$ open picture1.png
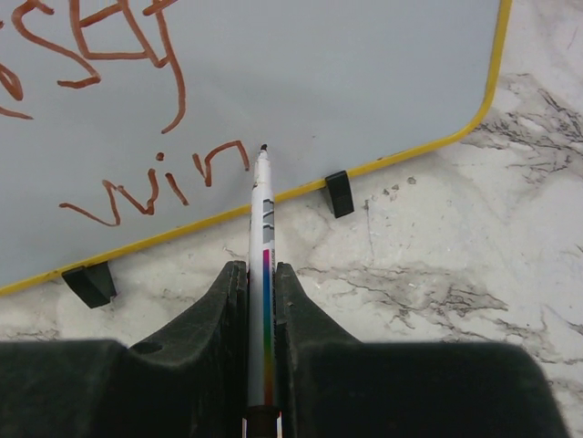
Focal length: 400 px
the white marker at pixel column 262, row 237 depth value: 0.152 meters
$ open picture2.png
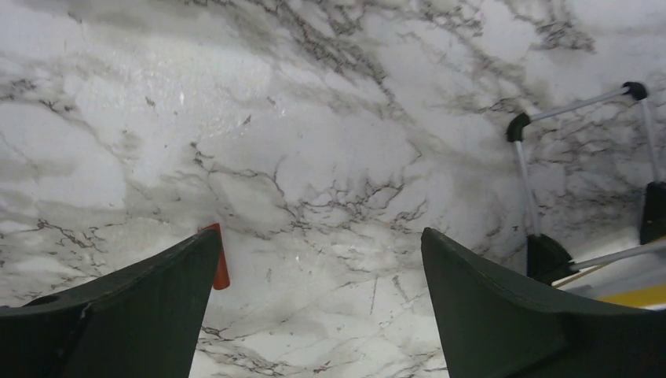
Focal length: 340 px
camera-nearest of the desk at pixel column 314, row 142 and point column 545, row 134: the desk at pixel column 314, row 142
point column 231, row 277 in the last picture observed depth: 0.225 meters
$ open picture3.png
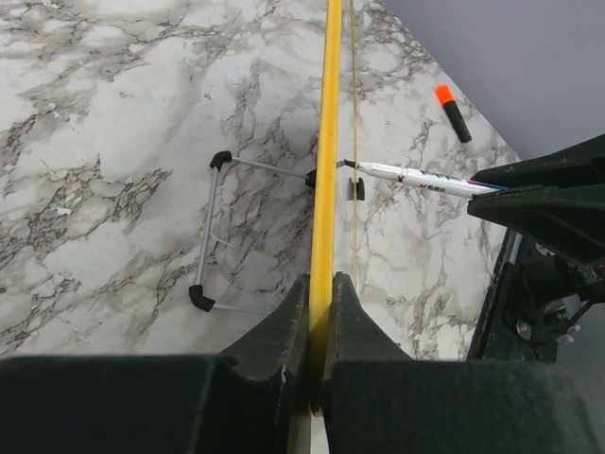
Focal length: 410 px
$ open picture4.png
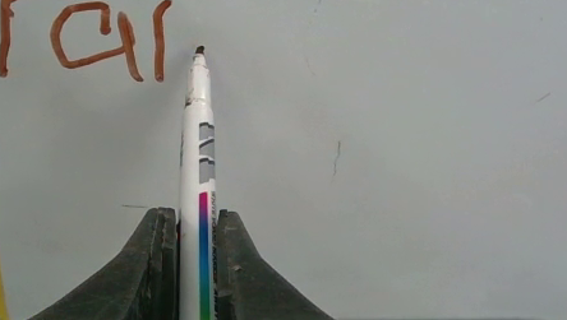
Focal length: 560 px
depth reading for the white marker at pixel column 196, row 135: 0.162 meters
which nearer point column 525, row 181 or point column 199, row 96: point column 199, row 96
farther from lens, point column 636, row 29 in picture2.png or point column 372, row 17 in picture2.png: point column 636, row 29 in picture2.png
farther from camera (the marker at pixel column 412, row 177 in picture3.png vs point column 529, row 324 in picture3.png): point column 529, row 324 in picture3.png
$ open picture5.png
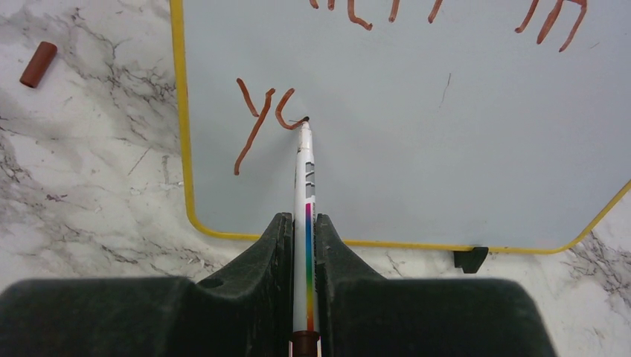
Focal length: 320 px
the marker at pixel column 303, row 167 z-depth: 0.164 meters
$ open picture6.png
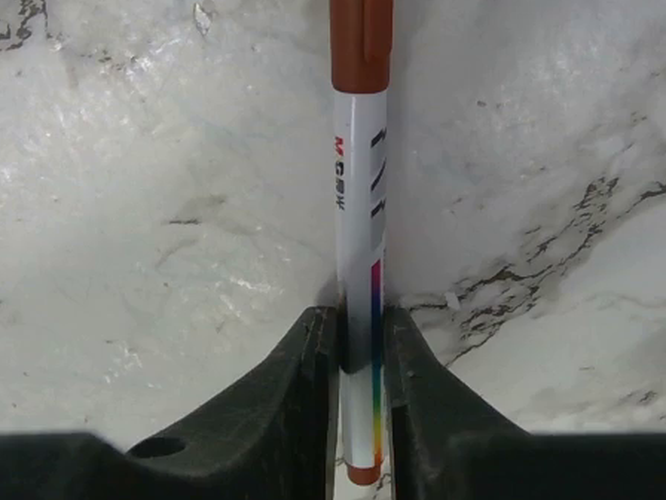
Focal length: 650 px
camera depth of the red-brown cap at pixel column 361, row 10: 0.113 meters
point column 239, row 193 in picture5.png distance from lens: 0.229 meters
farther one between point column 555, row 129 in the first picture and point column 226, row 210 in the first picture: point column 555, row 129 in the first picture
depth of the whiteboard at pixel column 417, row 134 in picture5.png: 0.214 meters
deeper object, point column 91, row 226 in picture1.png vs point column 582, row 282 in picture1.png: point column 582, row 282 in picture1.png
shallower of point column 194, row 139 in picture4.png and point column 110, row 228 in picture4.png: point column 194, row 139 in picture4.png
